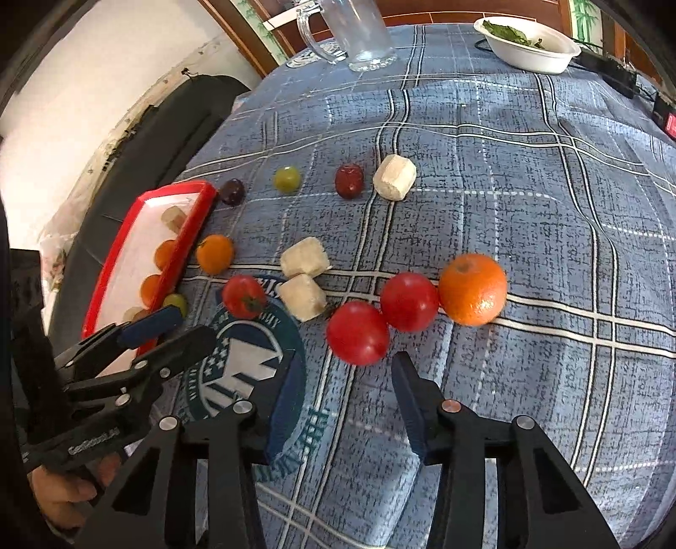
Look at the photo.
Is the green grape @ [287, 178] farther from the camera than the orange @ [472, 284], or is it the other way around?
The green grape is deeper.
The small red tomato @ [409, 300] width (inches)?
Maybe 1.1 in.
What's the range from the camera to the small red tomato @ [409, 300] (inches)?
The camera is 4.5 in from the small red tomato @ [409, 300].
